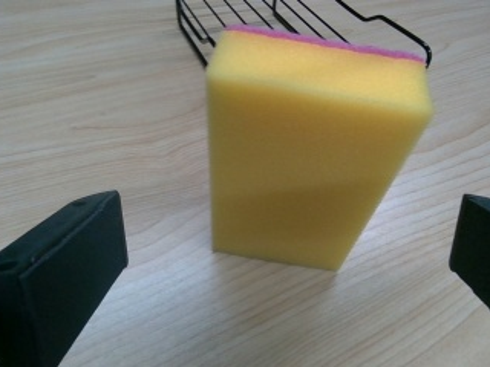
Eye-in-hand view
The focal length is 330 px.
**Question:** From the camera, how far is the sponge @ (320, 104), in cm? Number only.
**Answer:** 10.1

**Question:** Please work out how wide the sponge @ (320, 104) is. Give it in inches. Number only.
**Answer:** 2.7

